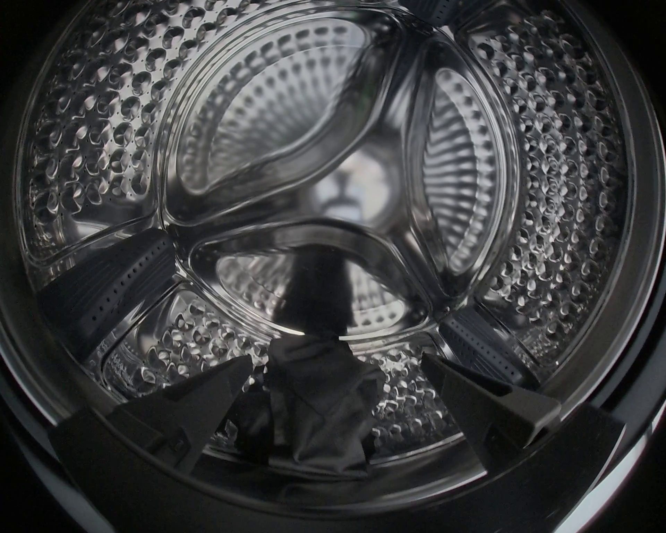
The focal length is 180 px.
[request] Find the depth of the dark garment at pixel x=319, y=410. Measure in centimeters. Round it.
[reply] 11 centimeters.
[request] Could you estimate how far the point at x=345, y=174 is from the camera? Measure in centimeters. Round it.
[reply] Looks like 17 centimeters.
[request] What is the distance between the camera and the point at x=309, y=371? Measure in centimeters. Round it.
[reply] It's about 14 centimeters away.
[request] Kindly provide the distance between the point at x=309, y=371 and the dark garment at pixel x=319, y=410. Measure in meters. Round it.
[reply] Looks like 0.04 meters.
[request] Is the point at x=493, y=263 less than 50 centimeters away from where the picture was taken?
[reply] Yep.
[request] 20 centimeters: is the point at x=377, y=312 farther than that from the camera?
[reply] Yep.
